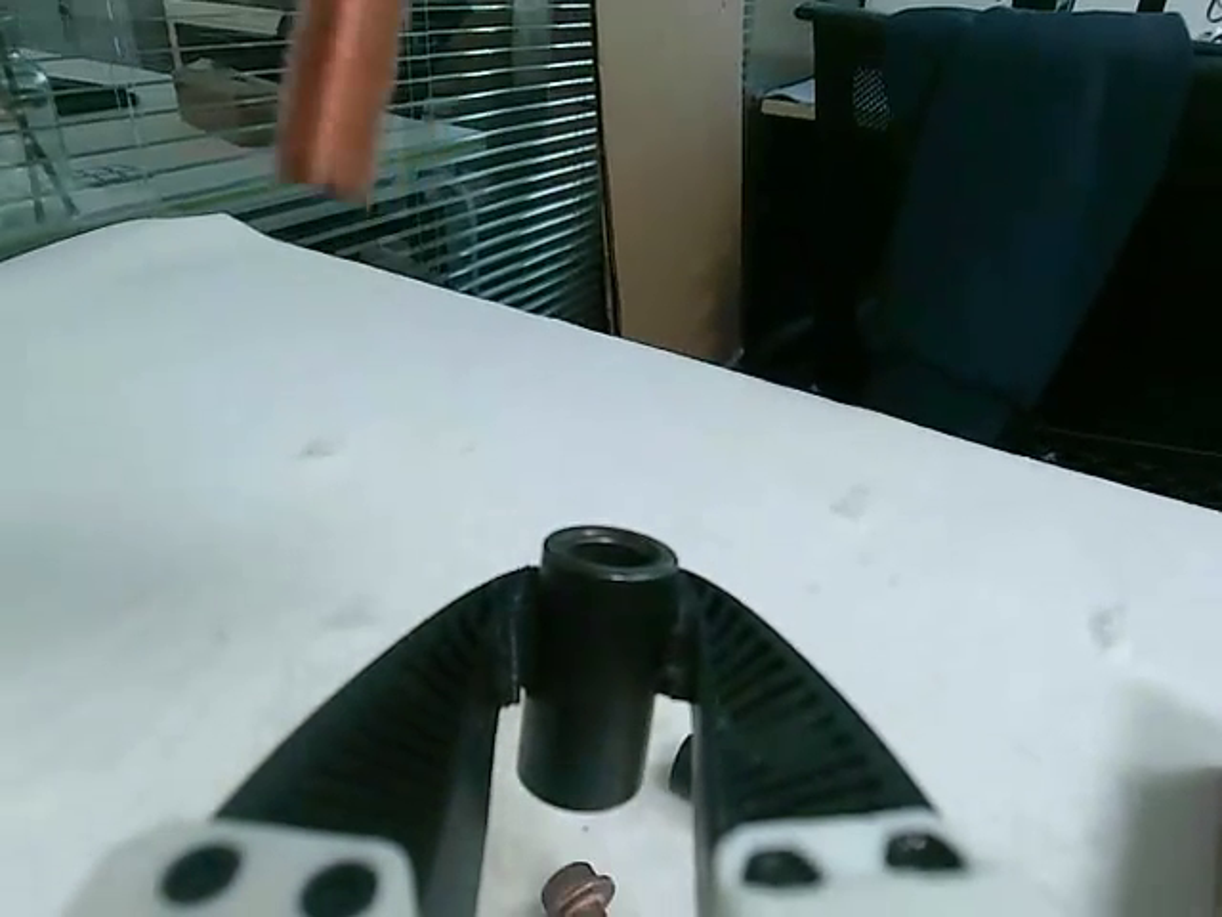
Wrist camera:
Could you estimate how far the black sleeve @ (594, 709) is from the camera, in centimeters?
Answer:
11.8 cm.
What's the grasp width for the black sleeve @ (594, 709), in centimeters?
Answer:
2.0 cm.
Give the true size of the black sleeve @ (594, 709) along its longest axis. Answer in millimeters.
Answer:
41 mm.
